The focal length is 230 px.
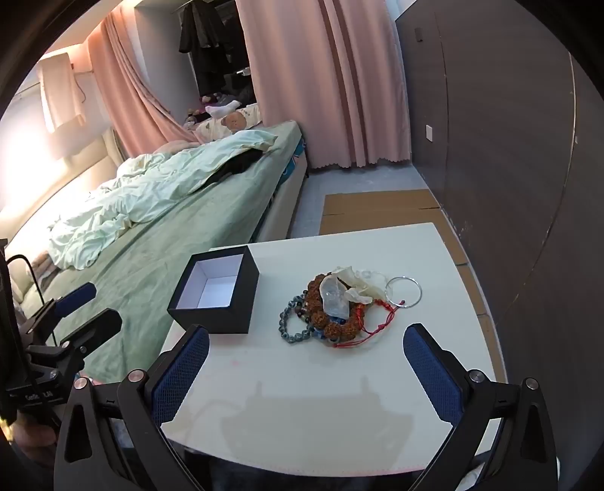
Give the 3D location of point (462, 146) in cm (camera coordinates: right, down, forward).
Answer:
(65.0, -47.2, 72.1)

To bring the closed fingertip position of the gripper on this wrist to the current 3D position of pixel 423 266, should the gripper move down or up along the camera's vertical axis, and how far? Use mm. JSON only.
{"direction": "up", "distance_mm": 27}

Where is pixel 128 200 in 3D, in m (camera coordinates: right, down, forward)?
(-0.719, -0.242, 0.724)

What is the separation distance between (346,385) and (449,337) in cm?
13.0

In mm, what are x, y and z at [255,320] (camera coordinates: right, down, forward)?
(-70, 83, 309)

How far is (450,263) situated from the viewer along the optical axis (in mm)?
296

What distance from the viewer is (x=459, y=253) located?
2.804 ft

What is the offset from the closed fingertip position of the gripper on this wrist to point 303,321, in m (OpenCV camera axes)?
(-0.004, 0.043, 0.163)

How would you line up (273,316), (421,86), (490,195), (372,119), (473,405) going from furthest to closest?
(372,119)
(421,86)
(490,195)
(273,316)
(473,405)

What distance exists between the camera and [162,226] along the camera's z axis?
2.051 ft

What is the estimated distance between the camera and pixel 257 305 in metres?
0.327

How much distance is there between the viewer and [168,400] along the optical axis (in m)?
0.061

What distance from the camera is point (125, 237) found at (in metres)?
0.689

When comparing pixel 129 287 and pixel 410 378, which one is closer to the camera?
pixel 410 378

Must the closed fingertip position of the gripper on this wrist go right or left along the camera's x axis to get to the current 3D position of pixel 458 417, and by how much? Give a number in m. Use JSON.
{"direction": "right", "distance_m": 0.048}

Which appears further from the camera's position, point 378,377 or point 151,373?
point 378,377

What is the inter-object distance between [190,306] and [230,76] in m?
2.666

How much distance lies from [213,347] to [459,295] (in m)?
0.336

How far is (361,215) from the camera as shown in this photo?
1.212 meters

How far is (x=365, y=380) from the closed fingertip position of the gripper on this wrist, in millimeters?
141

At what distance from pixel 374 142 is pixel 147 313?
165.4 centimetres

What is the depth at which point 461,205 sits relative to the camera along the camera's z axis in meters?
0.846

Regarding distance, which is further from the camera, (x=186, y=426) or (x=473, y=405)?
(x=186, y=426)

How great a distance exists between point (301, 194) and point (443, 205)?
90.9 centimetres

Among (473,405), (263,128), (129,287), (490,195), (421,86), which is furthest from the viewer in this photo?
(263,128)

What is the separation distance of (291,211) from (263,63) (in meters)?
1.151

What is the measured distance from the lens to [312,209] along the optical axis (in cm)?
136.5
